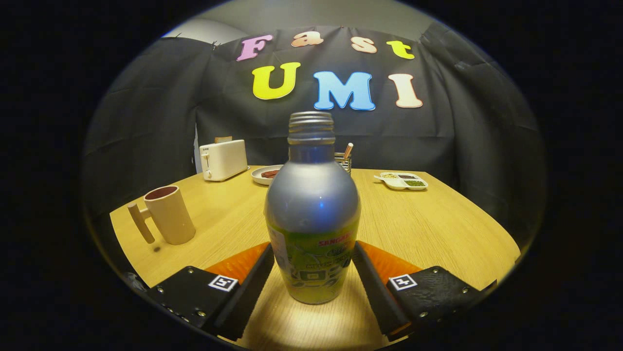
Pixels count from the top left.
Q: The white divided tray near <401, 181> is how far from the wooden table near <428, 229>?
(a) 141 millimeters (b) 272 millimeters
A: (b) 272 millimeters
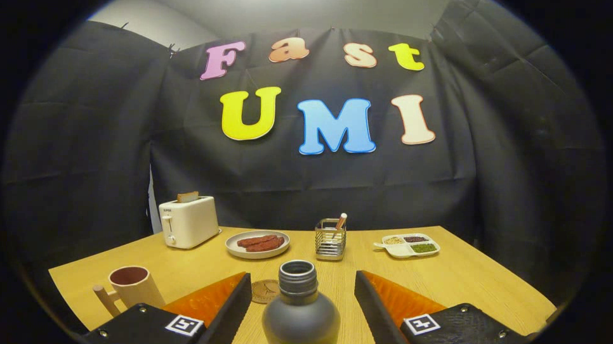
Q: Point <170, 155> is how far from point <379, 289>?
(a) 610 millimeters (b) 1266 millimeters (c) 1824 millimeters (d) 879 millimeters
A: (b) 1266 millimeters
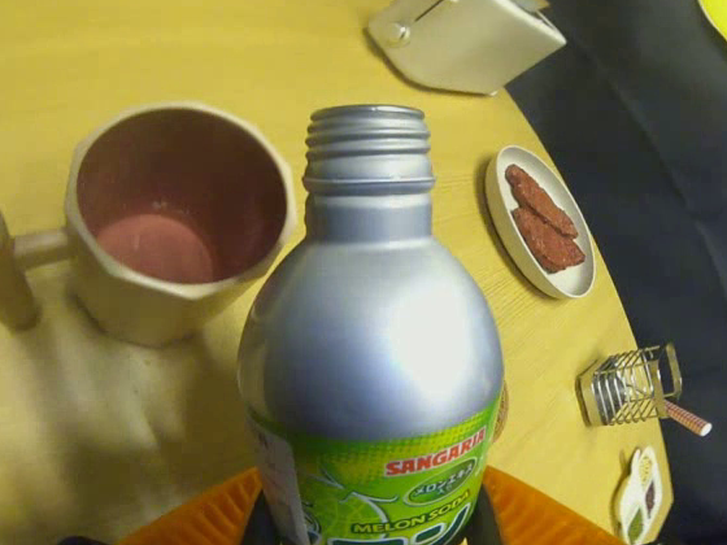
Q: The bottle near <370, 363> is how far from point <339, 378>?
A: 6 millimeters
